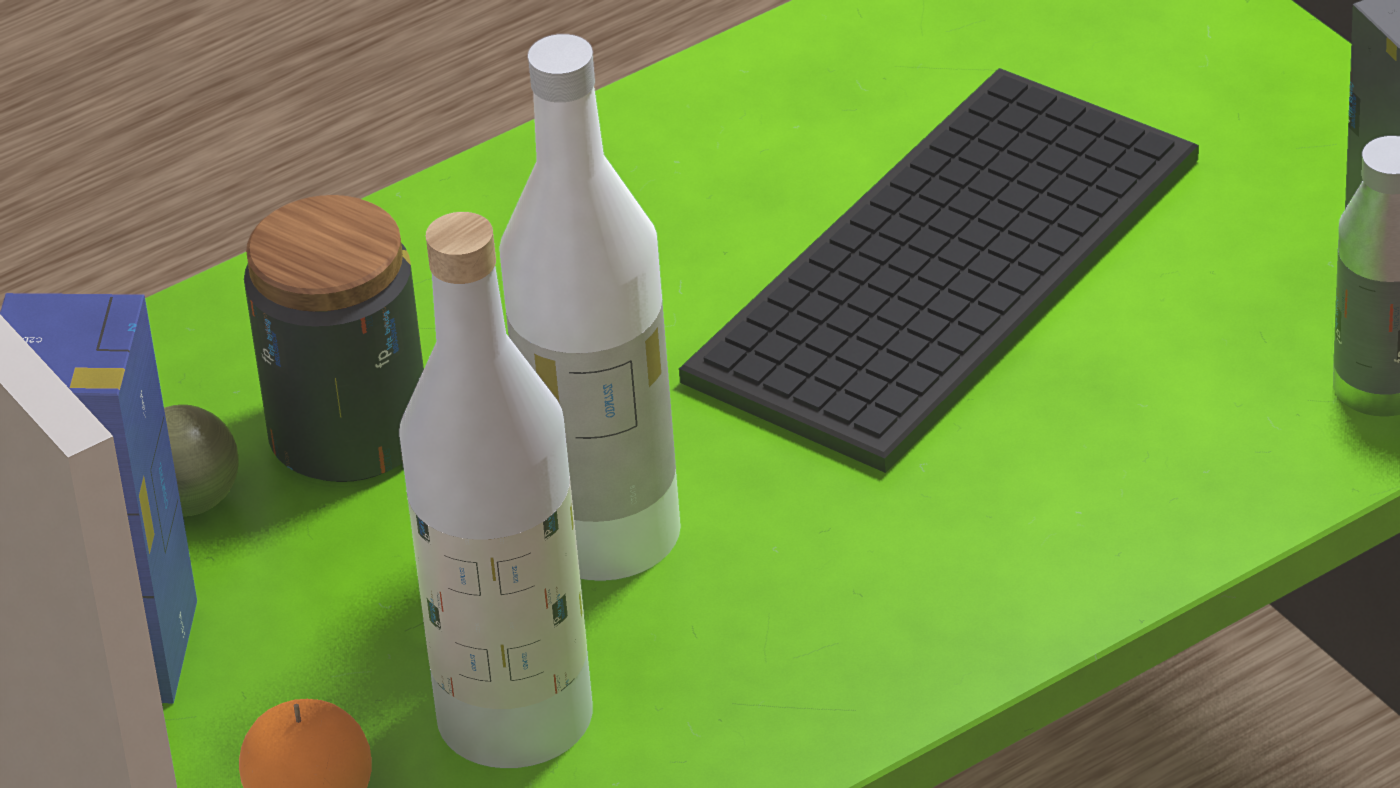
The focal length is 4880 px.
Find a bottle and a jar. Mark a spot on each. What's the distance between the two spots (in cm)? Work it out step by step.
Bottle: pixel (593, 321), depth ≈ 232.5 cm
Jar: pixel (333, 335), depth ≈ 242.9 cm
Gap across the image ≈ 13.2 cm
Depth gap = 242.9 − 232.5 = 10.4 cm
Straight-line distance = √(gap across the image² + depth gap²) = √(13.2² + 10.4²) = 16.8 cm
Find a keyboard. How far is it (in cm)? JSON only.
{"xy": [939, 268], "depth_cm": 257.7}
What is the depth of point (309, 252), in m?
2.437
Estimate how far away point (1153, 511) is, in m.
2.451
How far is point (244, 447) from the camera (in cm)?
252.7
